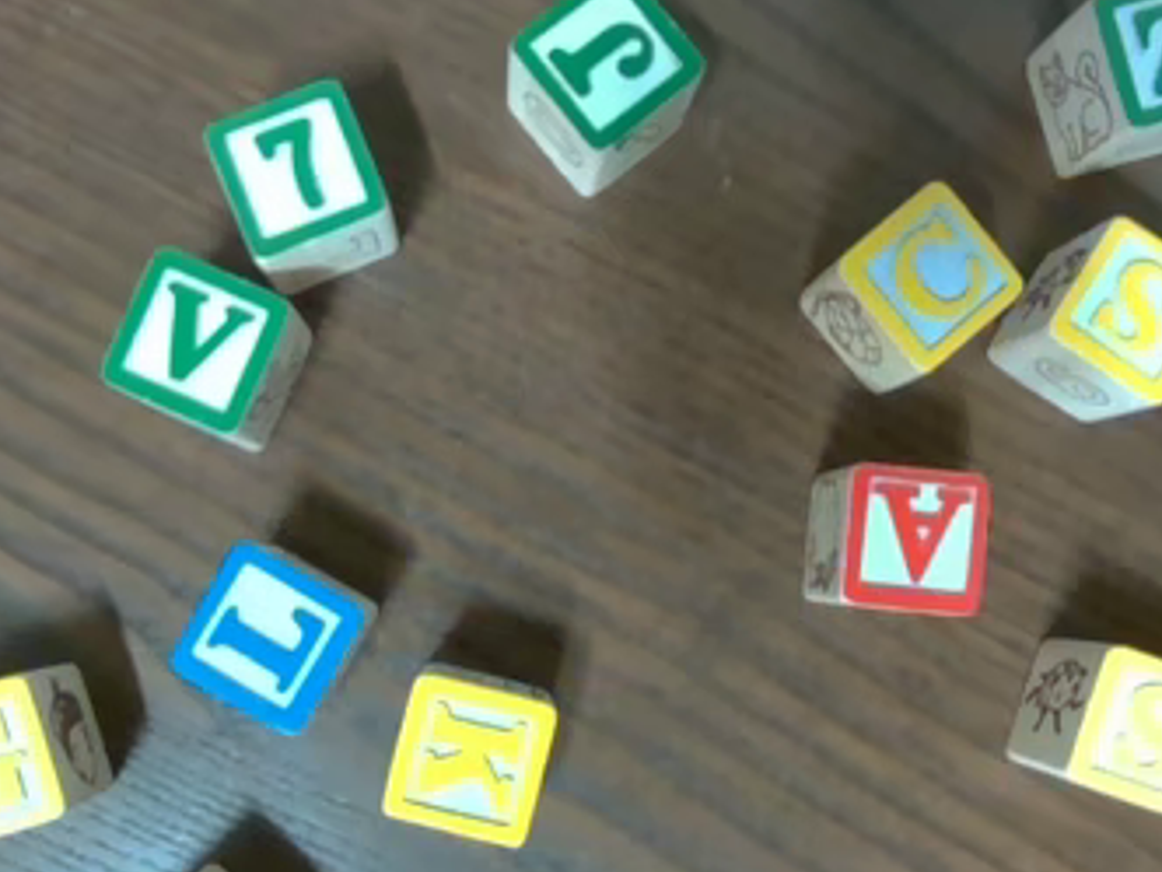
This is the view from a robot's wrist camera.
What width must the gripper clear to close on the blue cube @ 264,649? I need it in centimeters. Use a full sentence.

Side to side, the width of the blue cube @ 264,649 is about 3.0 centimeters.

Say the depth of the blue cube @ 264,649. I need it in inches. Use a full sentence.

The distance from the camera to the blue cube @ 264,649 is 9.0 inches.

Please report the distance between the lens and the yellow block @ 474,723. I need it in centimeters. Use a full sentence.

The yellow block @ 474,723 is at a depth of 23.1 centimeters.

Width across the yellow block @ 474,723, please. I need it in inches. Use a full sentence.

To grasp the yellow block @ 474,723, the gripper must open about 1.1 inches.

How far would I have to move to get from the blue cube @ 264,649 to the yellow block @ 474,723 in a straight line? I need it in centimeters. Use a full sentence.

The direct distance between the blue cube @ 264,649 and the yellow block @ 474,723 works out to 4.5 centimeters.

